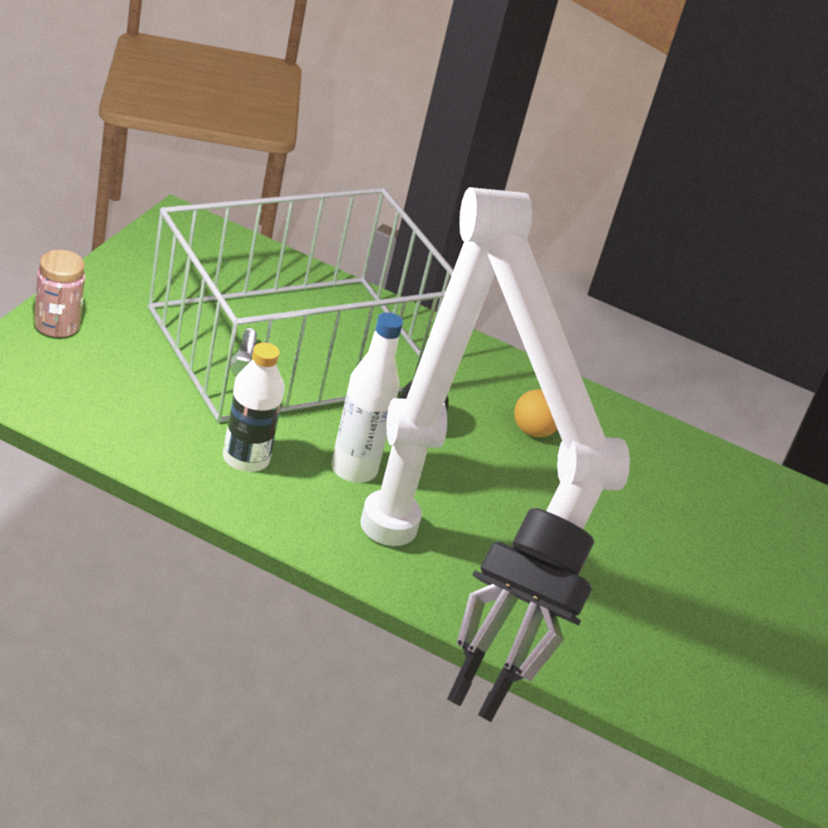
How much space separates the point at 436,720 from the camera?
291.3 centimetres

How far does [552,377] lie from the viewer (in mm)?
1579

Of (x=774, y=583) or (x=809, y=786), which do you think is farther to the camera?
(x=774, y=583)

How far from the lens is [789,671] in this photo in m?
1.873

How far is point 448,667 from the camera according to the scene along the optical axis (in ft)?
9.915

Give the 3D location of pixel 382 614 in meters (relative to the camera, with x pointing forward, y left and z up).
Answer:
(1.816, 0.036, -0.231)

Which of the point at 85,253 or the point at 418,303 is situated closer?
the point at 418,303

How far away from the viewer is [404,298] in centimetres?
202.2

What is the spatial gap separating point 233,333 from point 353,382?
160 millimetres

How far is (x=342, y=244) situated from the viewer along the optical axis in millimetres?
2255

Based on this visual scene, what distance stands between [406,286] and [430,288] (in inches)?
2.21

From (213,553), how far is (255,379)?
1.311m

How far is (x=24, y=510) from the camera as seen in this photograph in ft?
10.211

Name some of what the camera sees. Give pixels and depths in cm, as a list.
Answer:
- jar (60, 293): 202.5 cm
- bolt (243, 352): 208.3 cm

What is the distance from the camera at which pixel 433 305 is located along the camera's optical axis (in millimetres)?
2055

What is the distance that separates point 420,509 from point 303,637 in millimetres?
1158

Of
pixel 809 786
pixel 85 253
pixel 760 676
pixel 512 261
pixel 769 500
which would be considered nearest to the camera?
pixel 512 261

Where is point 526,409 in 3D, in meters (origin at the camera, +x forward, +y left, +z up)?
(2.090, -0.148, 0.006)
